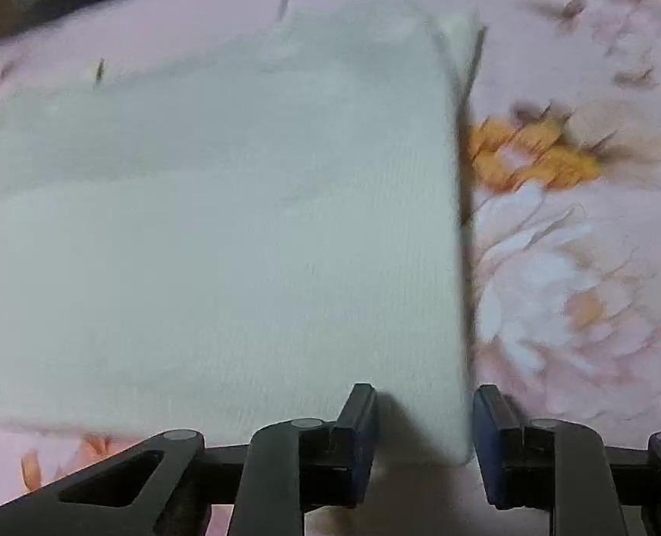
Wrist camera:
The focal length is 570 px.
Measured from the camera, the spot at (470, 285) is 0.20 meters away.
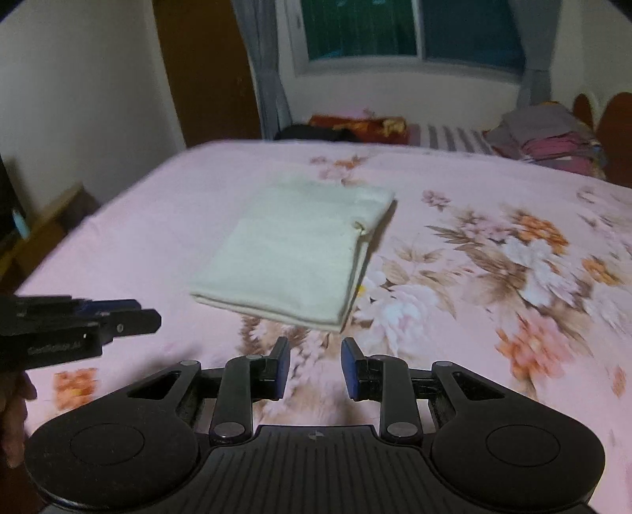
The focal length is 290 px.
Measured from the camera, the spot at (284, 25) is 1.54 meters away.
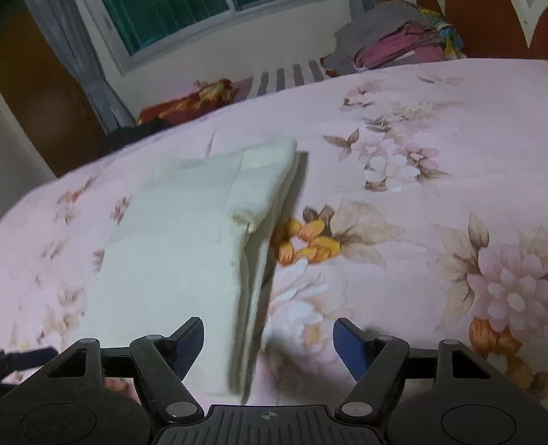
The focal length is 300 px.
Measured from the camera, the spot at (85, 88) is 1.66 meters away.
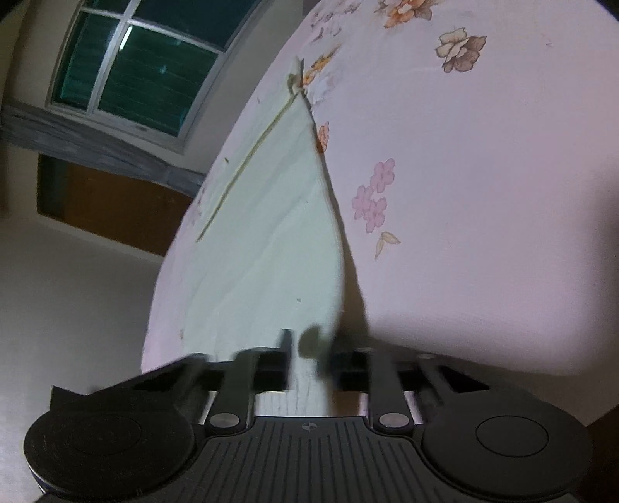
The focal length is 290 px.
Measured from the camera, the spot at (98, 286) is 2.22 meters away.
